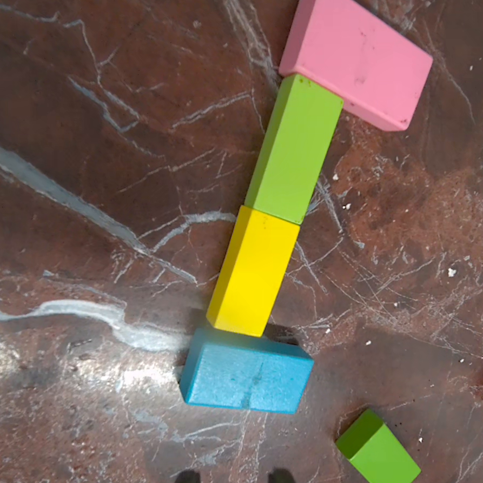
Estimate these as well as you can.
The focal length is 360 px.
What's the real length of the yellow block near column 264, row 236, longest dimension? Tell me briefly.
About 50 mm, I think.

How much is the width of the green block near column 304, row 118? Tell me briefly.
roughly 26 mm

I'm about to grab the yellow block near column 264, row 236. How wide is it? Tell me briefly.
About 27 mm.

